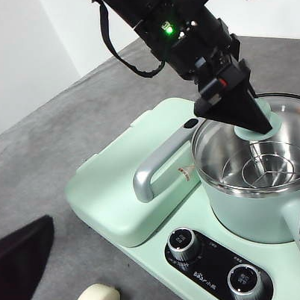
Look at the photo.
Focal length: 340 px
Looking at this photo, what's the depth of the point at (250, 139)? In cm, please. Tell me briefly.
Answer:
Maybe 34.1 cm.
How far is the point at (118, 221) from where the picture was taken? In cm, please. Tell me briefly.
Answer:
Depth: 42.4 cm.
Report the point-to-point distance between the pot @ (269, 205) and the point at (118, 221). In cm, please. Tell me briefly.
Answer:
Best guess: 18.9 cm.
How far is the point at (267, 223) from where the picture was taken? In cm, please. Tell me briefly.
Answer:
About 33.9 cm from the camera.
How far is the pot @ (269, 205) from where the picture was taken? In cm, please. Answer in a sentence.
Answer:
It's roughly 31.9 cm from the lens.
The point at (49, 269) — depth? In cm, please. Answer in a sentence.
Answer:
That's 52.1 cm.
